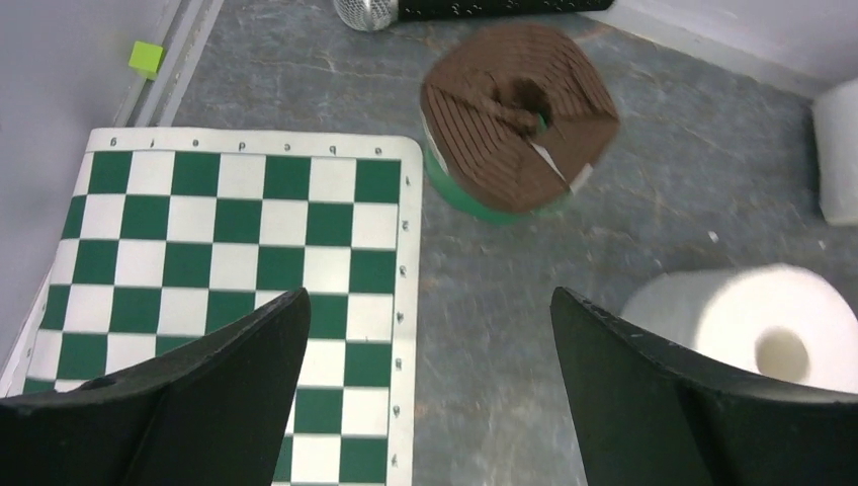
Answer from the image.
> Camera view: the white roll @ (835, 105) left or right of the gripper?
right
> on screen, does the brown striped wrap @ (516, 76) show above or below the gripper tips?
above
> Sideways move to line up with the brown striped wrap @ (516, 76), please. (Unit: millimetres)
right: 51 mm
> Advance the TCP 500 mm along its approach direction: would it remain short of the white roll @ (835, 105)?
no
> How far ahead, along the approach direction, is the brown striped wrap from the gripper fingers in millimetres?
162 mm
